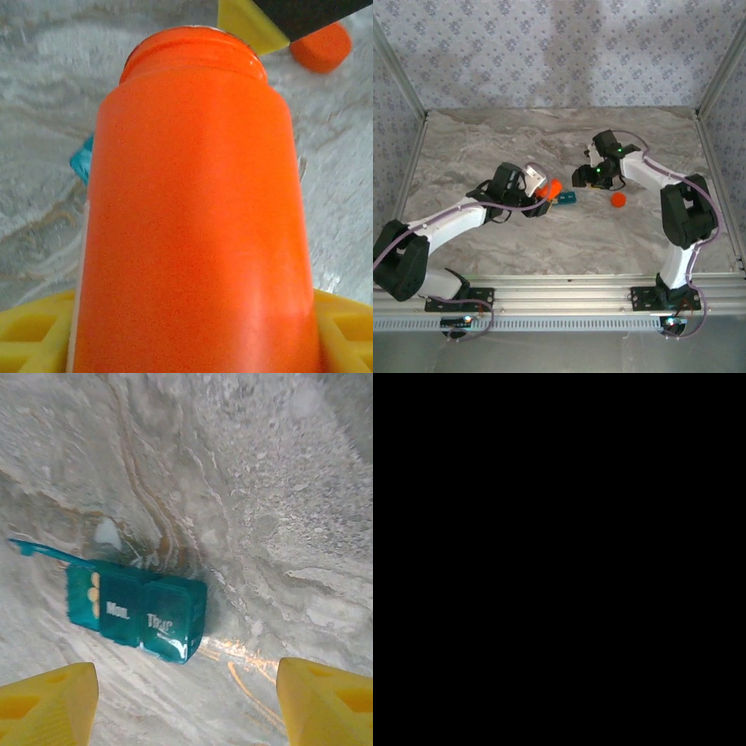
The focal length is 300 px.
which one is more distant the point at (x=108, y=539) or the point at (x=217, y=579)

the point at (x=108, y=539)

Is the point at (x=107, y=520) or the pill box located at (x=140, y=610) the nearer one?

the pill box located at (x=140, y=610)

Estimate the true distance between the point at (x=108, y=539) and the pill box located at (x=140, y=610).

5.7 cm

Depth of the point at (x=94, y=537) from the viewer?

19.5 cm

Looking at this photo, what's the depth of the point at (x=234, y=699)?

16.9 cm

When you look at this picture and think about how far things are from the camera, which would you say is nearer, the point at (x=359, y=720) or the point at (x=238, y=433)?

the point at (x=359, y=720)

